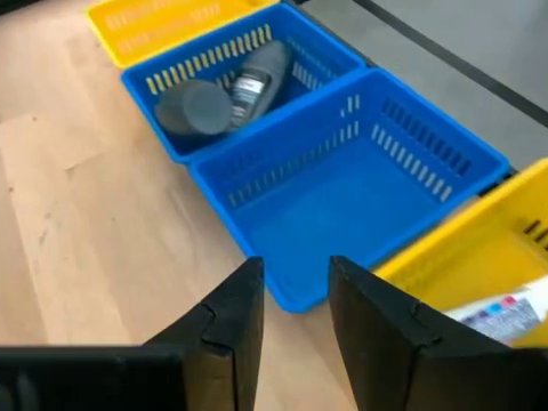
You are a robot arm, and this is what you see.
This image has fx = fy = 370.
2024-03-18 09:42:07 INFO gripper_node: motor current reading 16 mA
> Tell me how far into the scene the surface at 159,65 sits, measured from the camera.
Approximately 11.3 inches.
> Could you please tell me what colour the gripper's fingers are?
Black
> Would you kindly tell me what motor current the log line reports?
The log line reports a motor current of 16 mA.
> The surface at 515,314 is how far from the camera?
Approximately 7.9 inches.
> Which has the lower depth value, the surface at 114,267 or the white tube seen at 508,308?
The white tube seen at 508,308.
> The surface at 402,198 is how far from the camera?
Approximately 10.6 inches.
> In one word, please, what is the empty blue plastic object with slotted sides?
Basket
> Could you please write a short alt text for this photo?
A robot gripper hovers over a wooden surface with blue and yellow plastic baskets, some holding items.
